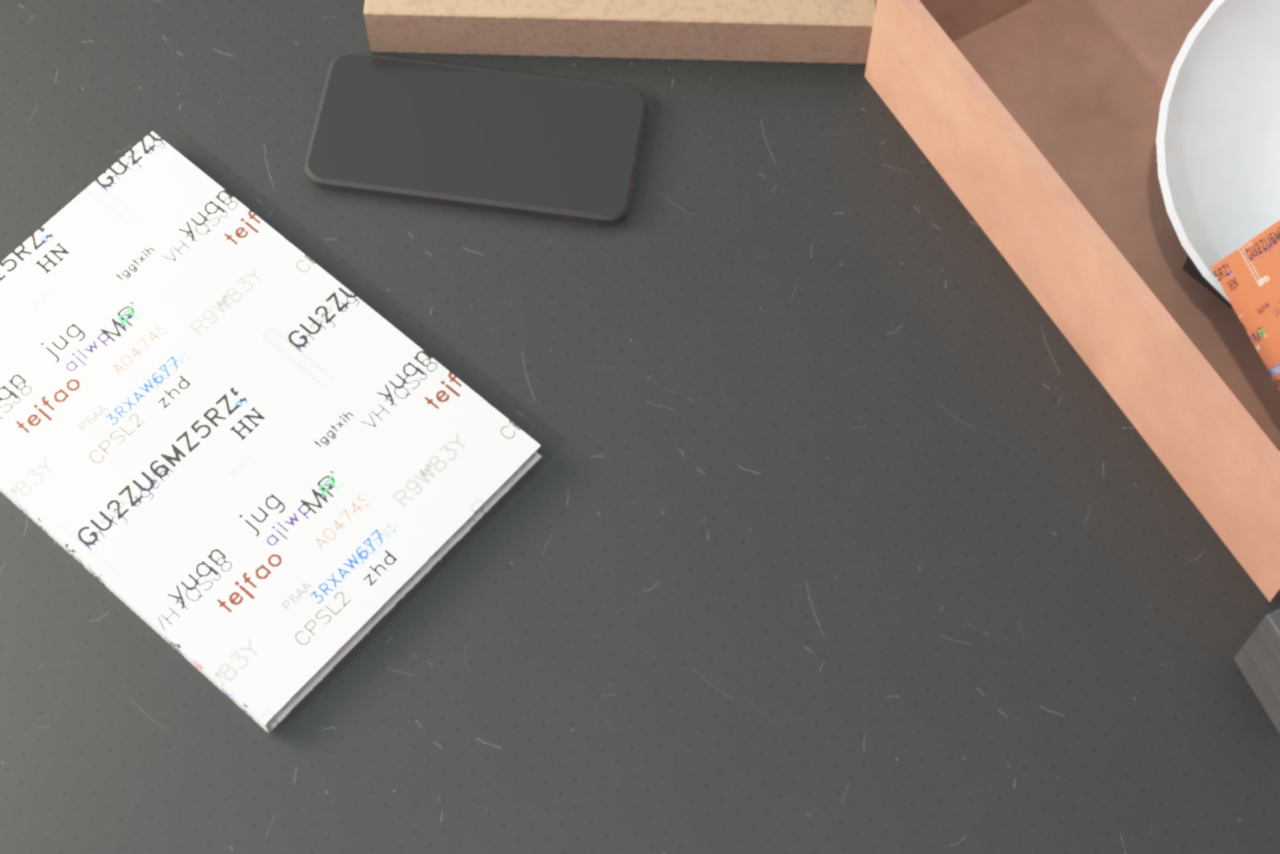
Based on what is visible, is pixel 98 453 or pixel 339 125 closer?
pixel 98 453

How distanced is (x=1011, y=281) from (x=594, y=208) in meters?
0.186

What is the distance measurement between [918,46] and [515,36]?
0.186 meters

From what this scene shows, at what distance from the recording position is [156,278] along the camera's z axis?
939mm

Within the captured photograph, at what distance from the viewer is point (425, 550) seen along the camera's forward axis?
2.902 ft

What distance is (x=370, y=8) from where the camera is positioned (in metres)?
0.977

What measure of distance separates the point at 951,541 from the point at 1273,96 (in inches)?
9.19

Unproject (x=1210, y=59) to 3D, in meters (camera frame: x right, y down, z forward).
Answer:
(0.238, -0.153, 0.906)

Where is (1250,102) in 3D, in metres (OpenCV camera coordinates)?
(0.257, -0.137, 0.917)

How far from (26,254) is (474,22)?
0.731 feet

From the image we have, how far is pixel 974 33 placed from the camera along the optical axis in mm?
1005

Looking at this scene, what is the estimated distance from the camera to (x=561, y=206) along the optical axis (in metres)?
0.959

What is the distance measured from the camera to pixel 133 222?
95.1cm

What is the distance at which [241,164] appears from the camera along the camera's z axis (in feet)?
3.208

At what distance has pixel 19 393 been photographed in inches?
36.03

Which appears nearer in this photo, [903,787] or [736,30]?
[903,787]

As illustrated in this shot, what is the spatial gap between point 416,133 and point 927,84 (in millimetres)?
228

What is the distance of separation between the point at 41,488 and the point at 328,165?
0.192m

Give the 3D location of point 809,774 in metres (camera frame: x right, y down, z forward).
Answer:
(0.067, 0.137, 0.856)

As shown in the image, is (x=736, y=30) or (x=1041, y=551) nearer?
(x=1041, y=551)

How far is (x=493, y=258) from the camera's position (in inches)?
37.67
